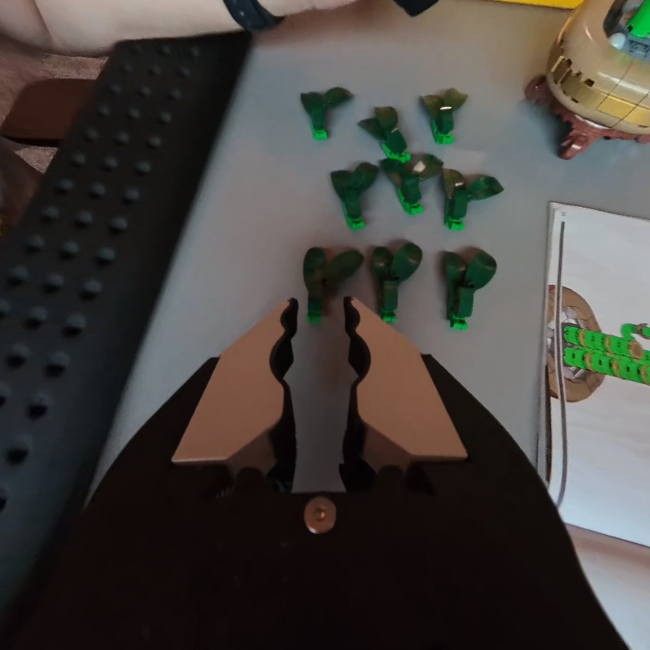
<question>The spot at pixel (64, 195) and the spot at pixel (356, 73): which one is nearer to the camera?</question>
<answer>the spot at pixel (64, 195)</answer>
<question>Is the spot at pixel (177, 325) nearer to the camera than the spot at pixel (152, 475), or the other way round?</question>
<answer>the spot at pixel (152, 475)</answer>
<question>From the camera's point of view, is the spot at pixel (128, 512) more than 2 centimeters away? Reply YES or NO.</question>
<answer>YES</answer>
<question>What is the Euclidean distance between the spot at pixel (356, 73) and the spot at pixel (177, 325)?</question>
<answer>24.6 centimeters</answer>
<question>How far from the camera would you say the spot at pixel (613, 504) is?</question>
<answer>13.8 centimeters</answer>
<question>Estimate depth: the spot at pixel (597, 458).</question>
<answer>14.4 centimeters</answer>
